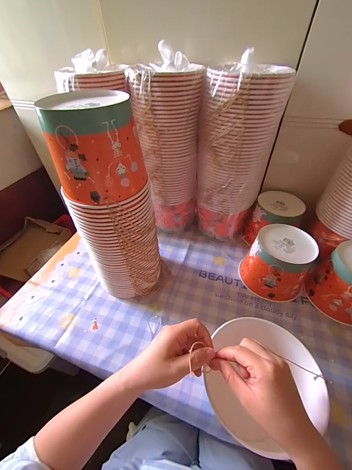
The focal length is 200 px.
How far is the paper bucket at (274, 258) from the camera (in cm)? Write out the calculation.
Edge pixels: (297, 227), (262, 298)
Actual size ≈ 20.2 cm
Apparent size = √((297 - 262)² + (298 - 227)²) = 79 px
Distance = focal length × actual size / apparent size = 200 × 20.2 / 79 = 51.1 cm
